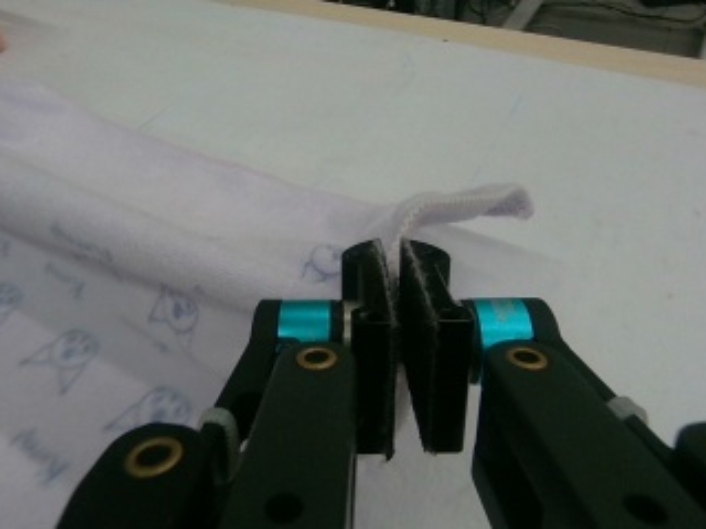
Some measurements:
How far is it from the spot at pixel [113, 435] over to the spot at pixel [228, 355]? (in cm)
5.0
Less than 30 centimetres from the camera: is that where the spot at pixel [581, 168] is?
Yes.
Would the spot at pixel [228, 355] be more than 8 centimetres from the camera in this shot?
Yes.
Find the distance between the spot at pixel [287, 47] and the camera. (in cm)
35.8
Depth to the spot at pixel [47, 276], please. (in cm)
22.0
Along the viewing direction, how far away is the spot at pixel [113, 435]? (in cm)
17.3
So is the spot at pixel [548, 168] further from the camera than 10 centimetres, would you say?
Yes.
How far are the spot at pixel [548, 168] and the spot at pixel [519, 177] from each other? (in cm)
1.7
